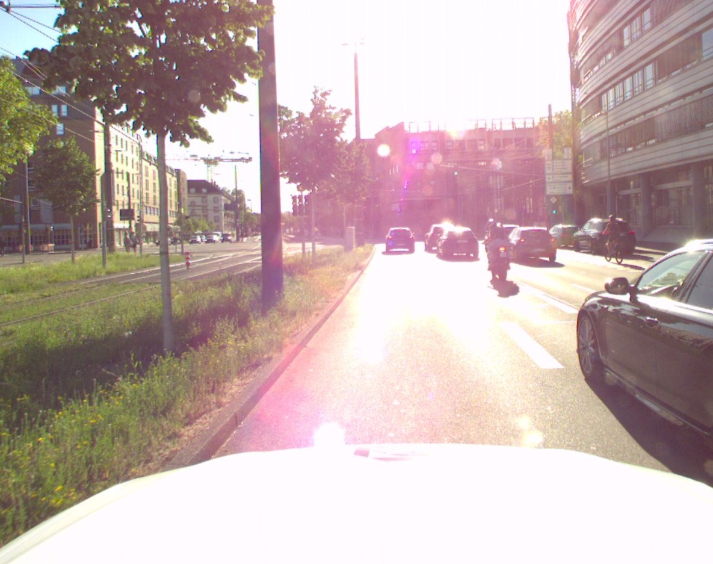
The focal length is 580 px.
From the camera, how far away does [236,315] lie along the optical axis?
30.6ft

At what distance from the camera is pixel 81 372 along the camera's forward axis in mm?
6377

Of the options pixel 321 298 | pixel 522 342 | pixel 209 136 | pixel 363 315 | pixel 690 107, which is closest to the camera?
pixel 209 136

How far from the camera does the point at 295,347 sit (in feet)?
23.8

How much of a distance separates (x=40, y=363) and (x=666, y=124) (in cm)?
3255

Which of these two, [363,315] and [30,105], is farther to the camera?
[30,105]

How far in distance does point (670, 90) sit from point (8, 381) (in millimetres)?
33003

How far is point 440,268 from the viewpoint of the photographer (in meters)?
20.3

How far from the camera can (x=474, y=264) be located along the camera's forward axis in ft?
72.3

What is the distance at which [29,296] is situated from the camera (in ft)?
56.4

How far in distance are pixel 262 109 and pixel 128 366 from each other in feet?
17.9

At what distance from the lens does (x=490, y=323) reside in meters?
9.09

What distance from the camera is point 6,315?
13.5 metres

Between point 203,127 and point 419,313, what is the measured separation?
511cm

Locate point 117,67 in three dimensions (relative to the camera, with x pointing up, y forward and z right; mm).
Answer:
(2244, 6155, -2519)

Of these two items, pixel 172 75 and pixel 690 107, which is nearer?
pixel 172 75

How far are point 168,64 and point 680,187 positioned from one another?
3283cm

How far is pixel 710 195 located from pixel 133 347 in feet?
99.5

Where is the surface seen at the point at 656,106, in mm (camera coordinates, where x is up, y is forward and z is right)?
(9789, 31254, 17070)

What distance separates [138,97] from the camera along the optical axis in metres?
6.47

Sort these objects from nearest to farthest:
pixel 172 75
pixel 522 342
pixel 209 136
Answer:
1. pixel 172 75
2. pixel 209 136
3. pixel 522 342

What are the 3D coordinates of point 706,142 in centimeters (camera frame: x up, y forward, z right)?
(659, 2658, 1689)

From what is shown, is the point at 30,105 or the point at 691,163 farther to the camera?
the point at 30,105
